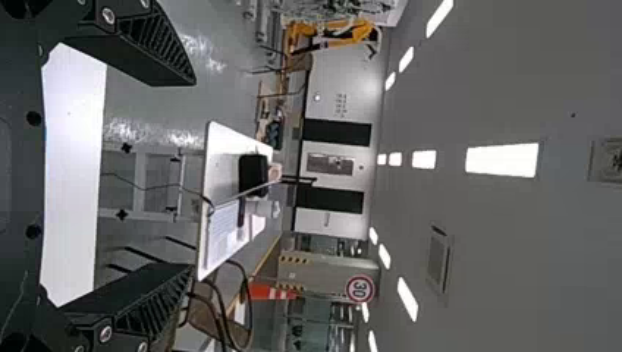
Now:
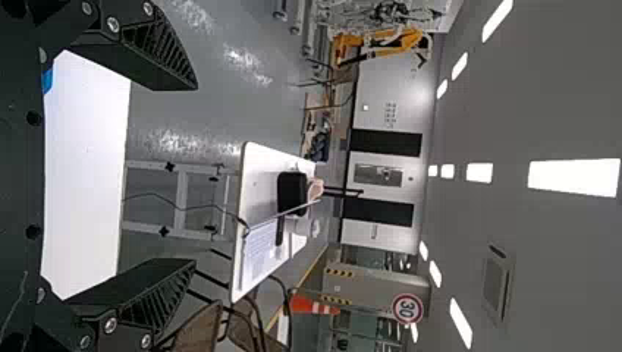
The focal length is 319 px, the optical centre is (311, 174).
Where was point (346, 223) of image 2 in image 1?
[300, 212]
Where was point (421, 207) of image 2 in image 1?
[371, 195]
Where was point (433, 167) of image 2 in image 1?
[382, 156]
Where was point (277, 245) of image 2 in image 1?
[239, 227]
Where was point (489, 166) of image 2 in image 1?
[432, 153]
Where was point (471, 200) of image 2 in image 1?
[416, 185]
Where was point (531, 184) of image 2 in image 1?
[468, 168]
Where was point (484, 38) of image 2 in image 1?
[429, 34]
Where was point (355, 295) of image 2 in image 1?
[309, 281]
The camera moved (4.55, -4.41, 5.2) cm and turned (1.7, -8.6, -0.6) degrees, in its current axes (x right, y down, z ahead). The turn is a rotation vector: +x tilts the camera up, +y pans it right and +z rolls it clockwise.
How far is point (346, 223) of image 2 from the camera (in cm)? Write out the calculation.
Match in image 1: (300, 212)
Lens distortion: small
Corrected for the turn = (300, 212) rotated by (-1.7, 8.6, 0.6) degrees = (348, 222)
Disparity in x = 348 - 346 = 2 px, too small to triangulate
Depth by eye: about 1025.3 cm
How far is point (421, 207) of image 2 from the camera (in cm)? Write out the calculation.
Match in image 1: (371, 195)
Lens distortion: small
Corrected for the turn = (371, 195) rotated by (-1.7, 8.6, 0.6) degrees = (422, 207)
Disparity in x = 422 - 421 = 1 px, too small to triangulate
Depth by eye: about 963.1 cm
